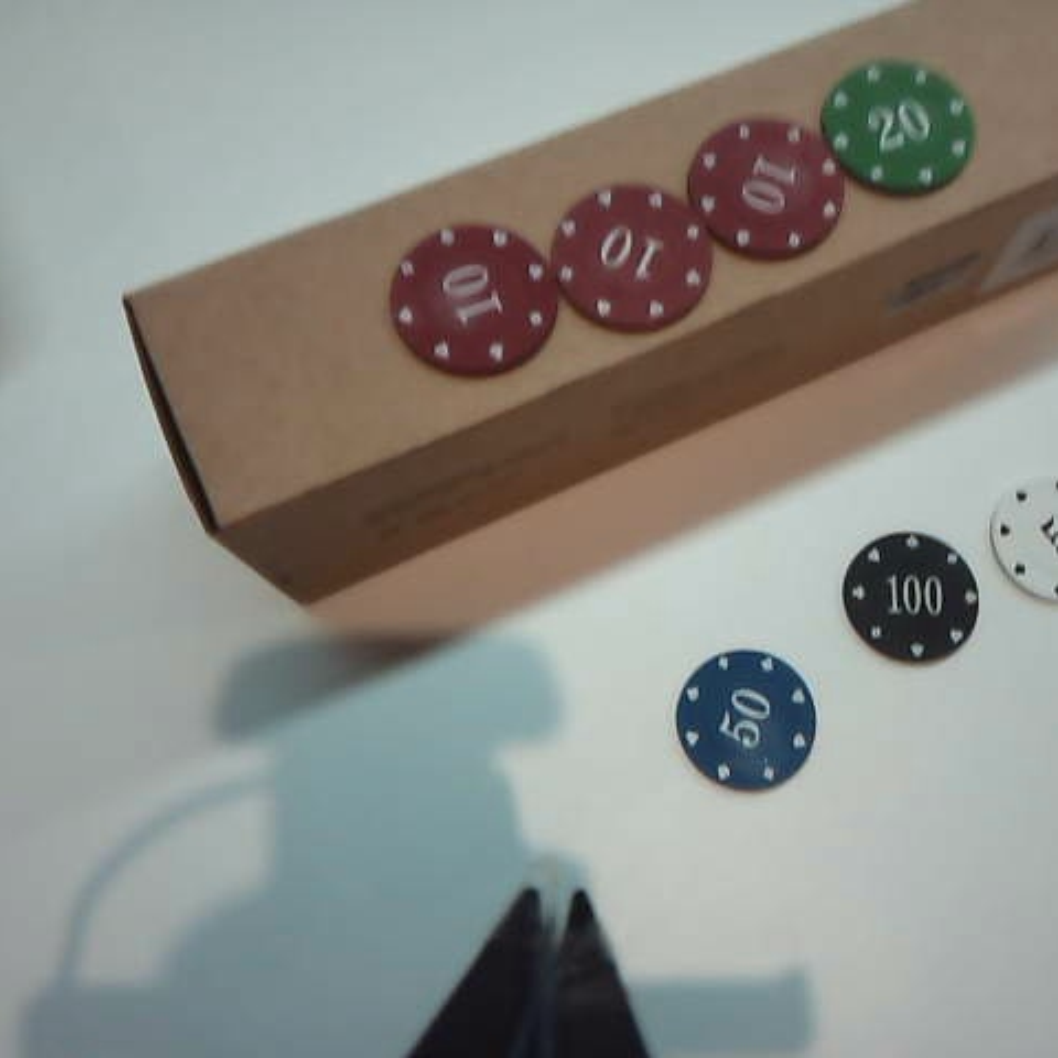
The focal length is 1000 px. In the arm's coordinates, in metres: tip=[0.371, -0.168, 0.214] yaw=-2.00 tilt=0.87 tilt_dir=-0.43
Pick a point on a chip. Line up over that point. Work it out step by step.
Chip: at (743, 715)
Spot straight below the gripper: (602, 920)
Error right in the picture ≈ 0.037 m
Error up in the picture ≈ 0.054 m
Picture right, in the arm's axes = (cos(yaw), sin(yaw)) = (cos(-2.00), sin(-2.00)) = (-0.416, -0.909)
Picture up, in the arm's axes = (-sin(yaw), cos(yaw)) = (0.909, -0.416)
Move = error right × picture right + error up × picture up = 0.037 × (-0.416, -0.909) + 0.054 × (0.909, -0.416) = (0.034, -0.056) m
New position = tip + move = (0.371, -0.168) + (0.034, -0.056) = (0.405, -0.224) m
Distance to move = √(0.034² + (-0.056)²) = 0.066 m
Lined up to begin with (within 0.02 m)? 0.066 ≥ 0.02, so no
